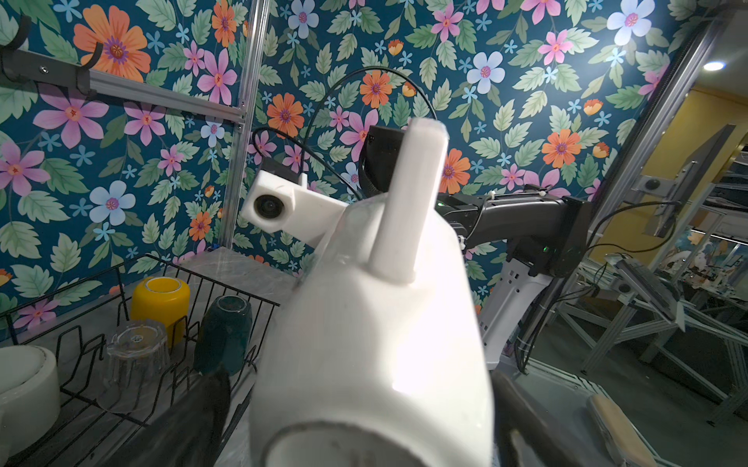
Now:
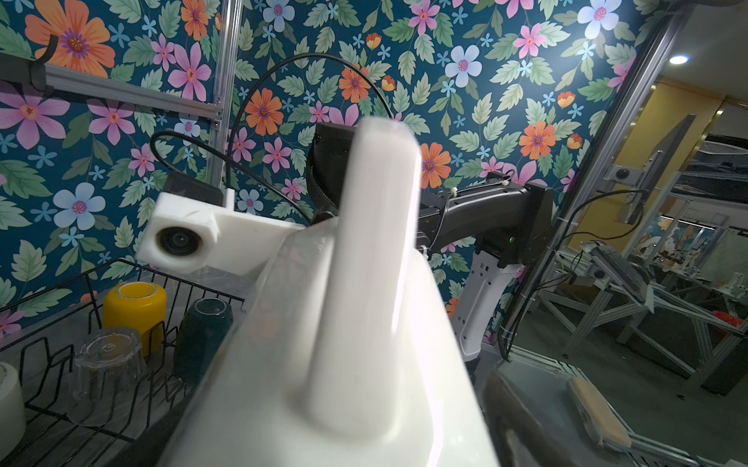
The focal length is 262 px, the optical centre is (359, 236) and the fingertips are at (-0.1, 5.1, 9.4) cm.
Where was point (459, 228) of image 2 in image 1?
[493, 228]
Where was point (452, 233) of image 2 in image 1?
[487, 233]
